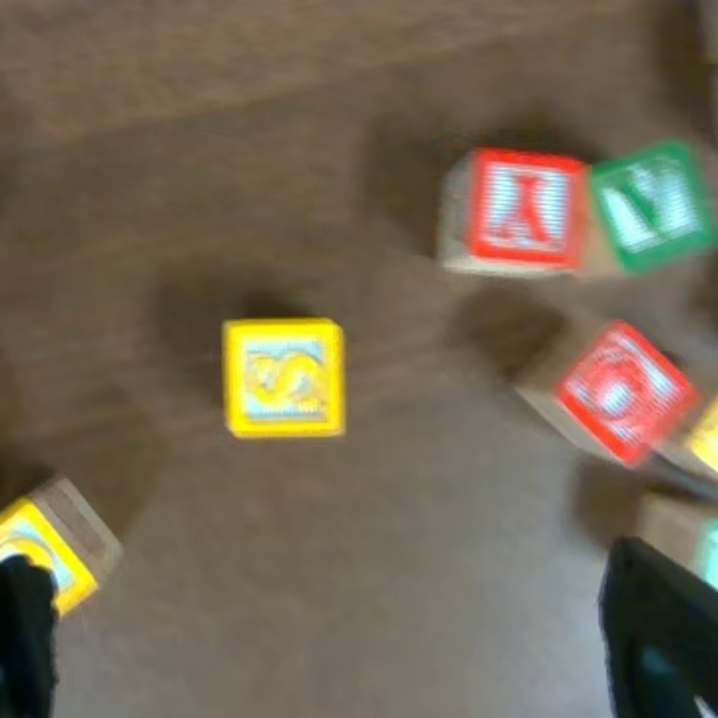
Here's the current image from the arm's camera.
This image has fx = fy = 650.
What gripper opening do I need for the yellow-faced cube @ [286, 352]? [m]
0.031 m or so.

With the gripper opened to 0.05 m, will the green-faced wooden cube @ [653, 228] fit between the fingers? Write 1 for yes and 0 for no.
1

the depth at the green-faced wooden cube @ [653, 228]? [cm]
Estimated at 18.0 cm.

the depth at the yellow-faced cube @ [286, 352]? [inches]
About 6.9 in from the camera.

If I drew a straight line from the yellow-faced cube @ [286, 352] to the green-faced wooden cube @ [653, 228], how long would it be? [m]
About 0.108 m.

